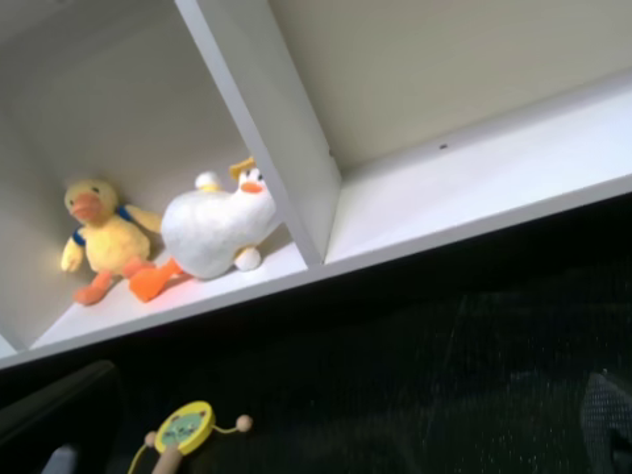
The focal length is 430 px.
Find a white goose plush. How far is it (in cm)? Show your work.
Position in the image: (217, 223)
Endpoints: (185, 193), (213, 277)
Size in pixels = sqrt((213 - 185)**2 + (277 - 193)**2) = 89 px
Physical size ~ 7.4 cm
Depth = focal length * physical size / size in pixels = 430 * 7.4 / 89 = 35.8 cm
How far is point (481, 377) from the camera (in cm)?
29.1
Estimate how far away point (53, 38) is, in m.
0.42
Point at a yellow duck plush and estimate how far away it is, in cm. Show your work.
Position in the image: (109, 238)
Endpoints: (107, 291), (114, 189)
Size in pixels = sqrt((114 - 107)**2 + (291 - 189)**2) = 102 px
Physical size ~ 11.0 cm
Depth = focal length * physical size / size in pixels = 430 * 11.0 / 102 = 46.4 cm
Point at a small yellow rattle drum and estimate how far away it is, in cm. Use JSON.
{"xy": [188, 427], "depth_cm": 34.2}
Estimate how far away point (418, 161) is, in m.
0.42
